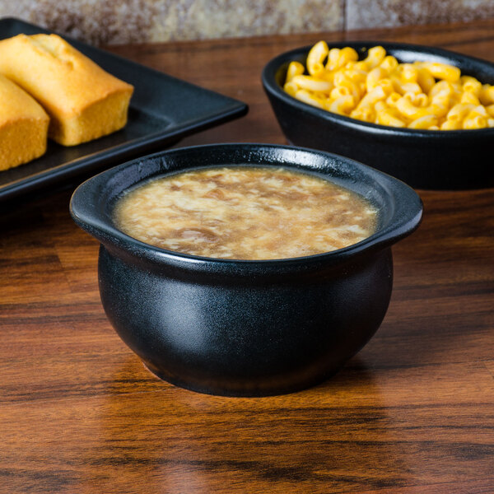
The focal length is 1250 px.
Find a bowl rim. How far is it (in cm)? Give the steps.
Position in the image: (116, 239)
Opposite edges: (72, 212), (422, 212)
Apparent span = 422 − 72 = 350 px
Real span ≈ 13.0 cm
Distance from the camera = focal length × real span ÷ apparent span = 1250 × 13.0 ÷ 350 = 46.4 cm
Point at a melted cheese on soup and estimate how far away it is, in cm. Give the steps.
Position in the image: (245, 214)
Opposite edges: (114, 212), (376, 216)
Apparent span = √((376 − 114)² + (216 − 212)²) = 262 px
Real span ≈ 10.5 cm
Distance from the camera = focal length × real span ÷ apparent span = 1250 × 10.5 ÷ 262 = 50.1 cm
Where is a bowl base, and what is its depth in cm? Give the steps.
Position in the image: (240, 392)
Opposite edges: (142, 364), (337, 372)
Apparent span = √((337 − 142)² + (372 − 364)²) = 195 px
Real span ≈ 7.6 cm
Distance from the camera = focal length × real span ÷ apparent span = 1250 × 7.6 ÷ 195 = 48.7 cm
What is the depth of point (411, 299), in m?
0.56
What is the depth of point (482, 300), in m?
0.56
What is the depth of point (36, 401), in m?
0.49
